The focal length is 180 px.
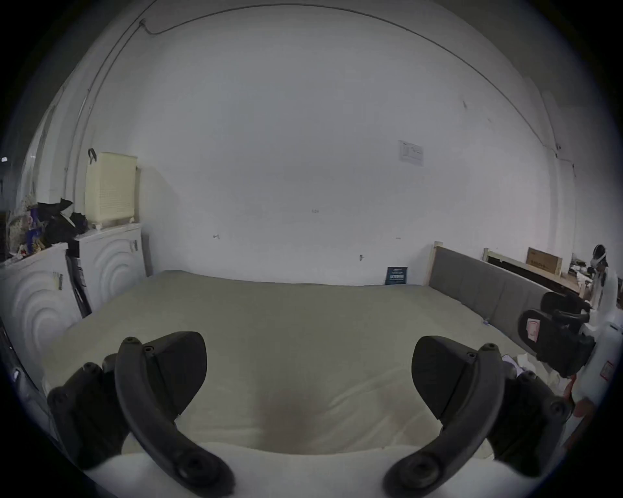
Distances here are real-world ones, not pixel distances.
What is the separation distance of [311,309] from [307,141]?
38.35 inches

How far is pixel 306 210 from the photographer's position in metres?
1.118

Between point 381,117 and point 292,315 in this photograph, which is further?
point 381,117

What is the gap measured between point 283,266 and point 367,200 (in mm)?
692

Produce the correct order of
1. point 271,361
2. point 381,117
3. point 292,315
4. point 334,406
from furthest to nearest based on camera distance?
point 381,117 > point 292,315 > point 271,361 > point 334,406

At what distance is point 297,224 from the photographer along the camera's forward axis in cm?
113.1

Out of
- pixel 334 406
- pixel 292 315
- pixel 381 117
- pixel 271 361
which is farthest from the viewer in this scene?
pixel 381 117

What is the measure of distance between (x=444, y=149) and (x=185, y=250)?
83.29 inches

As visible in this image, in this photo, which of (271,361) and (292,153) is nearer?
(271,361)

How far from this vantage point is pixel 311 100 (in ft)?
3.119

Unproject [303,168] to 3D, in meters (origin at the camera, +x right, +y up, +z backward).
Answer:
(-0.051, 0.499, -1.058)

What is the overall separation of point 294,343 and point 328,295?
455mm

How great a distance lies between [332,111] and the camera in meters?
0.980

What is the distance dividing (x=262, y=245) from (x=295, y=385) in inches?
34.25

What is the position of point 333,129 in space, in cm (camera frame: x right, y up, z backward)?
(13.8, 77.0, -101.3)

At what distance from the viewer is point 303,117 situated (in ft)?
3.208

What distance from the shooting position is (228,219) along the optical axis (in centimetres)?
108.9

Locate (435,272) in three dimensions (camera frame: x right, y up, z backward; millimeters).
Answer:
(900, -166, -1144)

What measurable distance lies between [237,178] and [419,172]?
1252 mm

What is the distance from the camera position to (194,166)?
3.231 ft

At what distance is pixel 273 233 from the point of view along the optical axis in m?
1.130

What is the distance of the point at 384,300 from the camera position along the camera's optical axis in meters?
0.981
